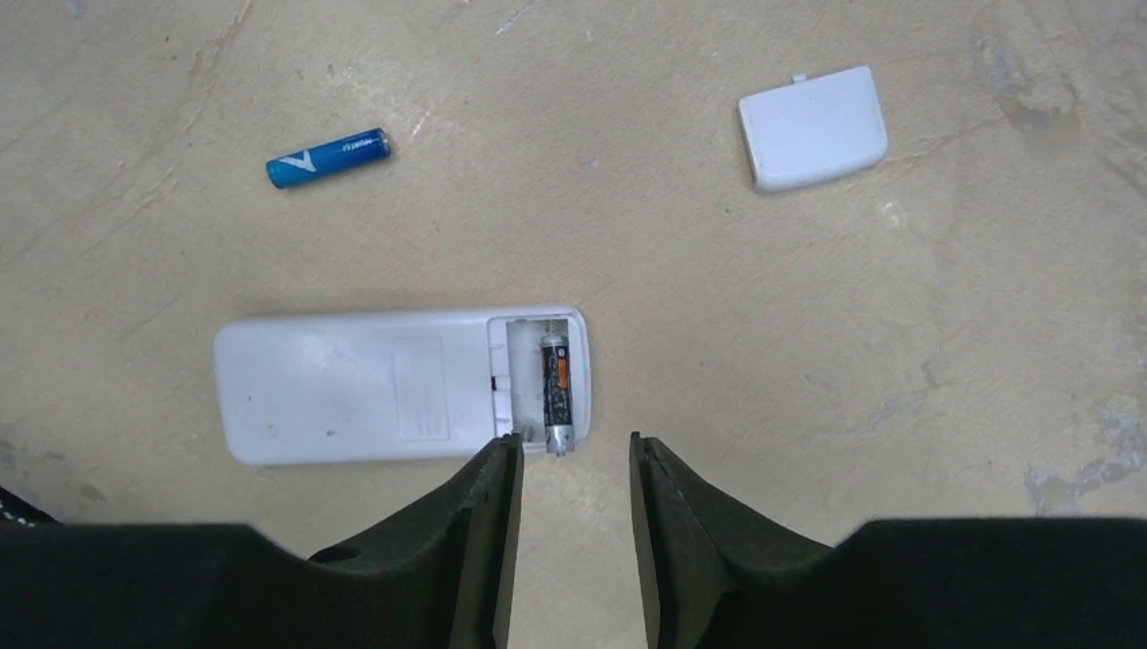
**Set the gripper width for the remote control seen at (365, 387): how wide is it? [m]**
Around 0.053m, I'd say.

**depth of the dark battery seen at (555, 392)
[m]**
Estimated at 0.208m.

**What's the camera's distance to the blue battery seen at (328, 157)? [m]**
Estimated at 0.203m.

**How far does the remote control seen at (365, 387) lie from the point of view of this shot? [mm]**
207mm.

